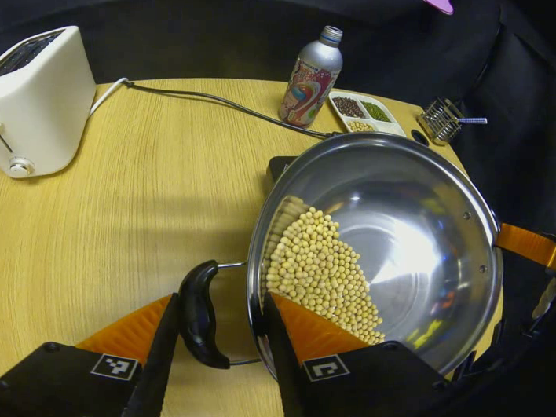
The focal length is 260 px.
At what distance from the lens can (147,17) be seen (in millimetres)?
215

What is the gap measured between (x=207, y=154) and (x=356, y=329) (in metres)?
0.249

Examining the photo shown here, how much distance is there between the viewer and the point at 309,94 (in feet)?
0.915

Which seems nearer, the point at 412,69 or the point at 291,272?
the point at 291,272

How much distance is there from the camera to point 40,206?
16.7 centimetres

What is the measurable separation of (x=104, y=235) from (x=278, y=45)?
394mm

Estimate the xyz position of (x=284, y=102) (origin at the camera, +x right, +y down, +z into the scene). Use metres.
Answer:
(0.014, -0.160, 0.311)

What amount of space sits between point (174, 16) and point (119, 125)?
0.201 metres

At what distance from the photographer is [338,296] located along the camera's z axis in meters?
0.194

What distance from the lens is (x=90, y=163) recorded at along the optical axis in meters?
0.209

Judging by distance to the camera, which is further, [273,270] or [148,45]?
[148,45]

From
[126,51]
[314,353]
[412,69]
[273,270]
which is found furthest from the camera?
[412,69]

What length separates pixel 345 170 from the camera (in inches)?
8.10

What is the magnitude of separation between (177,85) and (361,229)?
0.332 m

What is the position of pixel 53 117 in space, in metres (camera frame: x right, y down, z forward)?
(-0.203, -0.095, 0.147)

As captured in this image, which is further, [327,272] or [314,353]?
[327,272]

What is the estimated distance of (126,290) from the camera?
17.1 centimetres

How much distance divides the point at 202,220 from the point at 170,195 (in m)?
0.042

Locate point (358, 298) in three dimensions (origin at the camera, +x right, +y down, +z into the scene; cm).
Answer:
(7.4, 9.0, 20.2)

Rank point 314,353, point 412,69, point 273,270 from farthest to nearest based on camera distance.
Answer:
point 412,69, point 273,270, point 314,353

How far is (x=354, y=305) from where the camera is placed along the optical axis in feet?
0.648

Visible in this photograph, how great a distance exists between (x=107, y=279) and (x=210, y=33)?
0.385m

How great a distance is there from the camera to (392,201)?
23.5 cm
